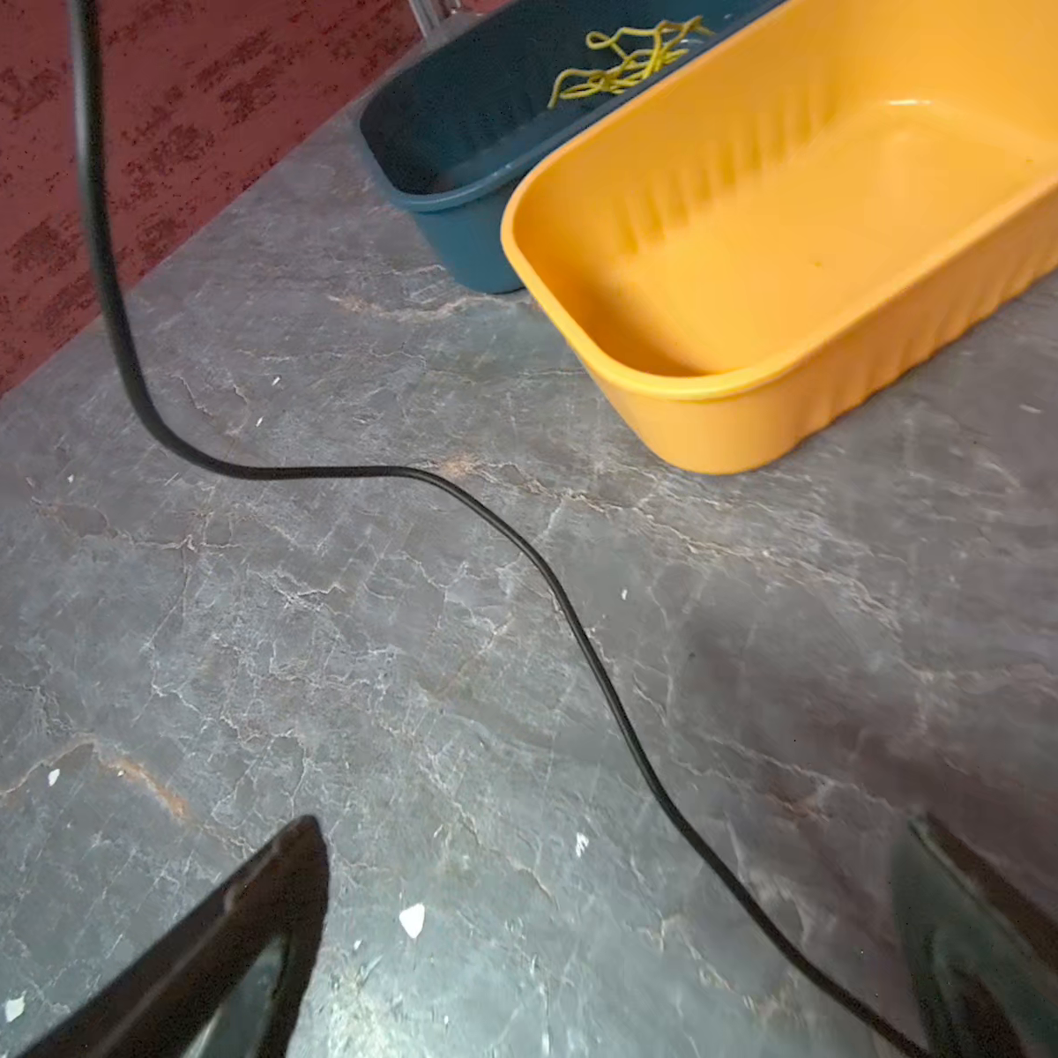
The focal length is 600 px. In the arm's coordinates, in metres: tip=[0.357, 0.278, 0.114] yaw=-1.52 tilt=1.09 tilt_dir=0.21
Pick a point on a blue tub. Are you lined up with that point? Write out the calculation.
Blue tub: at (461, 155)
Where the gripper would land if lowered straight down: (692, 897)
Gap right in the picture ≈ -0.112 m
Gap up in the picture ≈ 0.400 m
Picture right, in the arm's axes = (cos(yaw), sin(yaw)) = (cos(-1.52), sin(-1.52)) = (0.051, -0.999)
Picture up, in the arm's axes = (-sin(yaw), cos(yaw)) = (0.999, 0.051)
Move = gap right × picture right + gap up × picture up = -0.112 × (0.051, -0.999) + 0.400 × (0.999, 0.051) = (0.394, 0.132) m
New position = tip + move = (0.357, 0.278) + (0.394, 0.132) = (0.751, 0.410) m
Length of the move = √(0.394² + 0.132²) = 0.416 m
Lined up (within 0.02 m)? 0.416 ≥ 0.02, so no
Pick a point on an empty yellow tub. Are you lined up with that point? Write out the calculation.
Empty yellow tub: at (862, 230)
Where the gripper would land if lowered straight down: (692, 897)
Gap right in the picture ≈ 0.106 m
Gap up in the picture ≈ 0.246 m
Picture right, in the arm's axes = (cos(yaw), sin(yaw)) = (cos(-1.52), sin(-1.52)) = (0.051, -0.999)
Picture up, in the arm's axes = (-sin(yaw), cos(yaw)) = (0.999, 0.051)
Move = gap right × picture right + gap up × picture up = 0.106 × (0.051, -0.999) + 0.246 × (0.999, 0.051) = (0.251, -0.093) m
New position = tip + move = (0.357, 0.278) + (0.251, -0.093) = (0.608, 0.185) m
Length of the move = √(0.251² + (-0.093)²) = 0.268 m
Lined up (within 0.02 m)? 0.268 ≥ 0.02, so no
